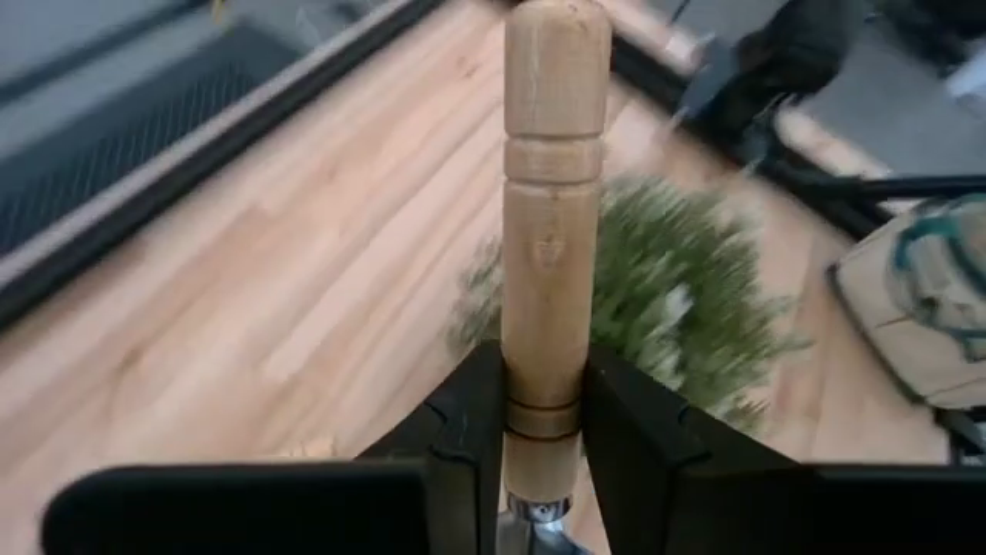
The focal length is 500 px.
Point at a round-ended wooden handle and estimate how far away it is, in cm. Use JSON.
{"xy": [560, 31], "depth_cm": 7.3}
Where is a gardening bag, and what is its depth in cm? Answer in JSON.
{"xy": [909, 275], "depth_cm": 47.4}
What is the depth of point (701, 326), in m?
0.224
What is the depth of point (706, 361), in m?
0.220
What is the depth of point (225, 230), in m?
0.385
